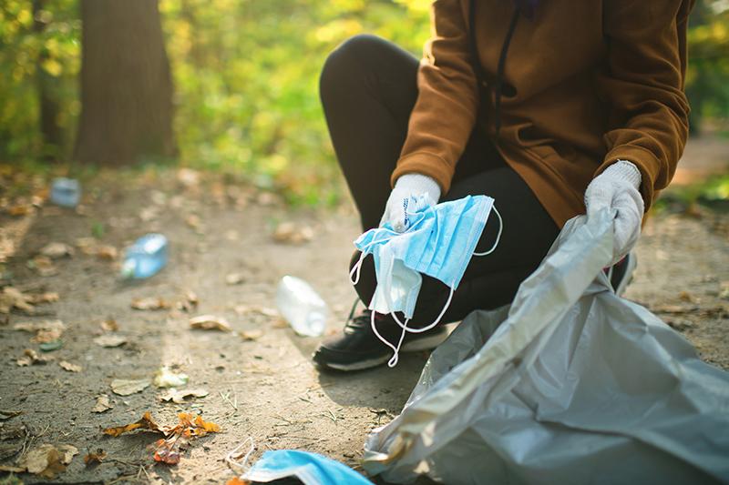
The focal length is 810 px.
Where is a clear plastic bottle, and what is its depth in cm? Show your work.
Position in the image: (302, 307)
Endpoints: (282, 278), (321, 334)
Size in the image = sqrt((321 - 282)^2 + (334 - 278)^2) = 68 px
Physical size ≈ 12.2 cm
Depth = focal length * physical size / size in the image = 810 * 12.2 / 68 = 145.3 cm
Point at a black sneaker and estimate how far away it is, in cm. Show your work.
Position in the image: (368, 344)
Endpoints: (313, 353), (447, 330)
Size in the image = sqrt((447 - 313)^2 + (353 - 330)^2) = 136 px
Physical size ≈ 20.4 cm
Depth = focal length * physical size / size in the image = 810 * 20.4 / 136 = 121.5 cm
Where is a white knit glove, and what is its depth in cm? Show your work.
Position in the image: (621, 201)
Endpoints: (612, 164), (626, 254)
Size in the image = sqrt((626 - 612)^2 + (254 - 164)^2) = 91 px
Physical size ≈ 10.9 cm
Depth = focal length * physical size / size in the image = 810 * 10.9 / 91 = 97.0 cm
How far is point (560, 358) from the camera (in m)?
0.93
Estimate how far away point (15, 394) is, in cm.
113.7
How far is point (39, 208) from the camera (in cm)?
194.6
